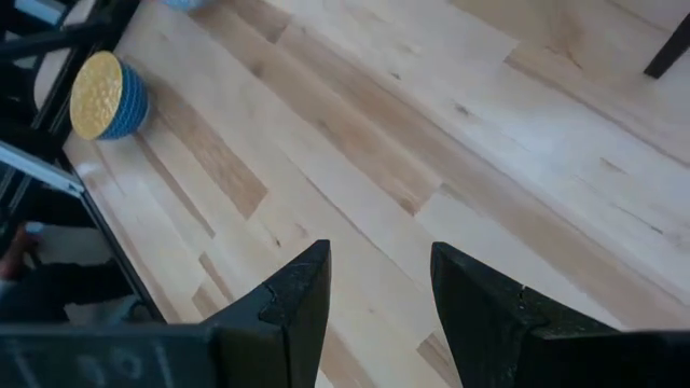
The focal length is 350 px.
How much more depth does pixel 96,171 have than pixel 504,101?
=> 25.4 cm
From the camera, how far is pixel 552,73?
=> 28.8 cm
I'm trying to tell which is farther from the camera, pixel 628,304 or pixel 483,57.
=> pixel 483,57
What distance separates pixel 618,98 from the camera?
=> 26.7 cm
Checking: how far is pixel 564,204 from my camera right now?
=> 27.6 cm
